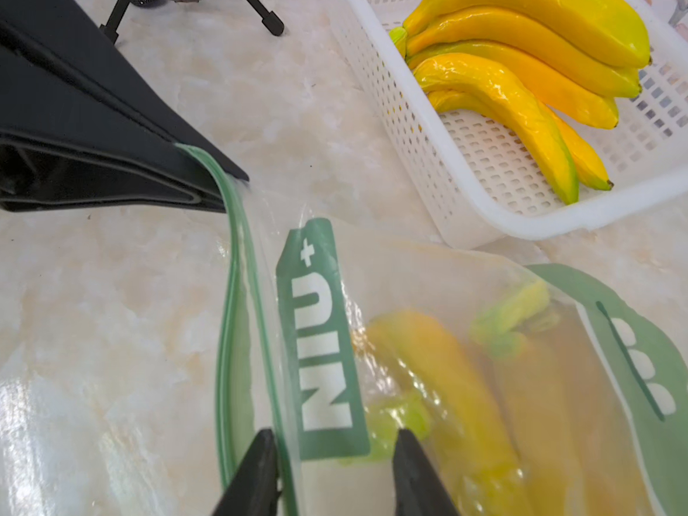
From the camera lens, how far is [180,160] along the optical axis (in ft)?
0.36

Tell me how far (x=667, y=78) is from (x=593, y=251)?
5.85 inches

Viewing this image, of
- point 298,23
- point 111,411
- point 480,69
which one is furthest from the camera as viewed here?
point 298,23

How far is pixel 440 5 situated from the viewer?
33.2 cm

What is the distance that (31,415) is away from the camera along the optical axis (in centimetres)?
23.7

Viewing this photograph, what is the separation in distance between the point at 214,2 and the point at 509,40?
1.011ft

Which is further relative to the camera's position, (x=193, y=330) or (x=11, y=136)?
(x=193, y=330)

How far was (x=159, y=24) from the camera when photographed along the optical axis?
387 millimetres

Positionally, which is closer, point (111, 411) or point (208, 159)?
point (208, 159)

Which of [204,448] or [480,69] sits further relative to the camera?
[480,69]

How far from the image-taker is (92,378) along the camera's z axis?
0.25 meters

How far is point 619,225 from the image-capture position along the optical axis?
0.37 m

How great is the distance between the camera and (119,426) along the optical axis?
0.24m

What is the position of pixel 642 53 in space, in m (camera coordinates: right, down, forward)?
(0.211, -0.135, 0.271)

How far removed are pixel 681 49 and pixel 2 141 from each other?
17.68 inches

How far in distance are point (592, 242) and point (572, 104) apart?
0.12m

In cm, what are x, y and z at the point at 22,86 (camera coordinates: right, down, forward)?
(-7.3, -3.7, 8.7)

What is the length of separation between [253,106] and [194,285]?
17.1cm

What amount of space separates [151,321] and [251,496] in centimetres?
22.6

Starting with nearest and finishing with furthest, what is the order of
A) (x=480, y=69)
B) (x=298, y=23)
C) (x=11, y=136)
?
1. (x=11, y=136)
2. (x=480, y=69)
3. (x=298, y=23)

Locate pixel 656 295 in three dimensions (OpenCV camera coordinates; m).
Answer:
(0.269, 0.030, 0.343)

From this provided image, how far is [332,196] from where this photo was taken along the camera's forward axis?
334 millimetres

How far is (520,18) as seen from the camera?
32.0 cm
